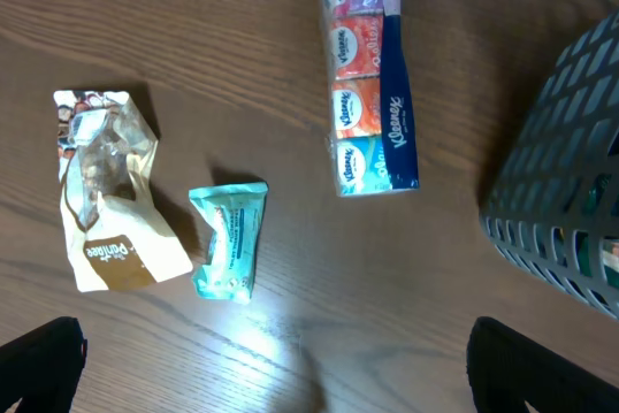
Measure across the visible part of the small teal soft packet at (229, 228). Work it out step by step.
Physical span: about 12.1 cm
Edges: (228, 186), (232, 300)
Span in the image = sqrt((232 - 228)^2 + (300 - 186)^2) = 114 px
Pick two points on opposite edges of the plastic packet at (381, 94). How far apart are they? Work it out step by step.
Physical span: about 7.1 cm
Edges: (330, 98), (409, 93)
Span in the image = sqrt((409 - 330)^2 + (98 - 93)^2) = 79 px
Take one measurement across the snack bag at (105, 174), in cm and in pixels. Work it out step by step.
Physical span: about 22.6 cm
Edges: (82, 91), (137, 287)
Span in the image = sqrt((137 - 82)^2 + (287 - 91)^2) = 204 px
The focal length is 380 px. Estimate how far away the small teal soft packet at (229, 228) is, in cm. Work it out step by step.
Depth = focal length * physical span / span in the image = 380 * 12.1 / 114 = 40.3 cm
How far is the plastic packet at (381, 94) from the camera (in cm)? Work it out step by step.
Depth = focal length * physical span / span in the image = 380 * 7.1 / 79 = 34.2 cm
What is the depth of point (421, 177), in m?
0.392
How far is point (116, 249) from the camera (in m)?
0.384
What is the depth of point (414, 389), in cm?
40.0
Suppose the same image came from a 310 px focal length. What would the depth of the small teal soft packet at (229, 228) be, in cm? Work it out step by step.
Depth = focal length * physical span / span in the image = 310 * 12.1 / 114 = 32.9 cm
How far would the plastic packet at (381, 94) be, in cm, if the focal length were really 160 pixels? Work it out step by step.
Depth = focal length * physical span / span in the image = 160 * 7.1 / 79 = 14.4 cm
